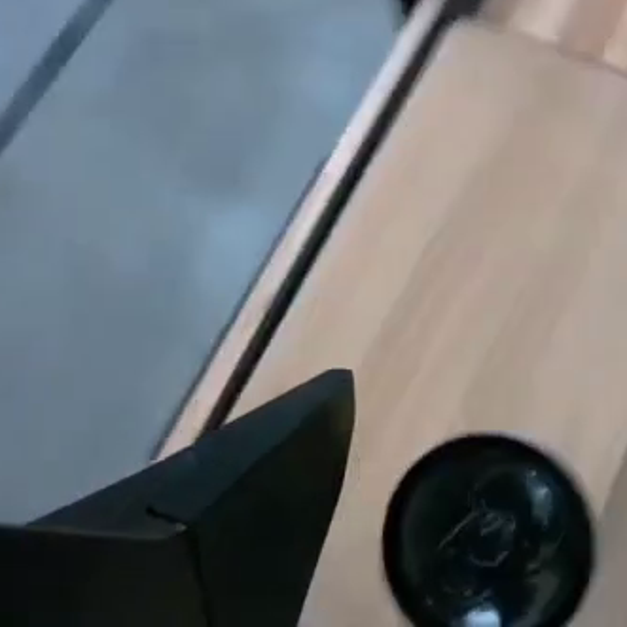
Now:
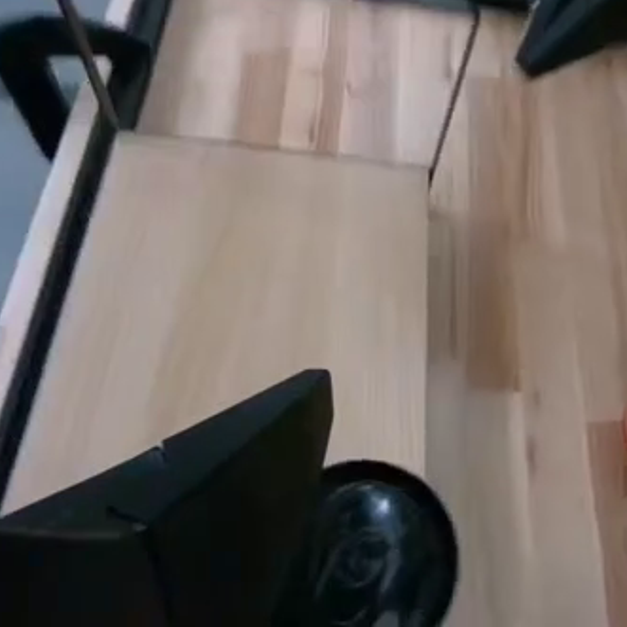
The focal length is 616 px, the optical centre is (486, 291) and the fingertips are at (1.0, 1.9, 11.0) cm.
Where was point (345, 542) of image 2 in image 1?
[476, 514]
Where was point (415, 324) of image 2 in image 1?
out of view
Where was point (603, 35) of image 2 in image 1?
out of view
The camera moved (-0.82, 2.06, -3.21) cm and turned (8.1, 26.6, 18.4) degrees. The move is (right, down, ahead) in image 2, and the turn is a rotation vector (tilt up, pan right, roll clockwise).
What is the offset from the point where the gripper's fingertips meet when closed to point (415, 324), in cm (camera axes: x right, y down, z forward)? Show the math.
Match in image 1: out of view, so can't triangulate
Estimated depth: about 37.0 cm
Right of the camera = (x - centre x) * depth / focal length = (415 - 486) * 37.0 / 616 = -4.3 cm
Down from the camera = (y - centre y) * depth / focal length = (324 - 291) * 37.0 / 616 = 2.0 cm
Offset = (right, down, depth) - fingertips = (-4.3, 2.0, 37.0) - (1.0, 1.9, 11.0) = (-5.3, 0.1, 26.0) cm
Between the fingers? no
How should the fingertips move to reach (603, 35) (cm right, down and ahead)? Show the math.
Match in image 1: out of view, so can't triangulate
Estimated depth: about 28.2 cm
Right of the camera = (x - centre x) * depth / focal length = (603 - 486) * 28.2 / 616 = 5.4 cm
Down from the camera = (y - centre y) * depth / focal length = (35 - 291) * 28.2 / 616 = -11.7 cm
Offset = (right, down, depth) - fingertips = (5.4, -11.7, 28.2) - (1.0, 1.9, 11.0) = (4.4, -13.6, 17.2) cm
Between the fingers? no
